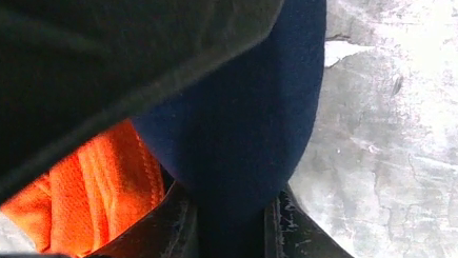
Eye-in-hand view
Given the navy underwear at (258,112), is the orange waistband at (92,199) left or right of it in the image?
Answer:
Left.
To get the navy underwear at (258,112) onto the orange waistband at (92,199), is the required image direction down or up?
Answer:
Down.
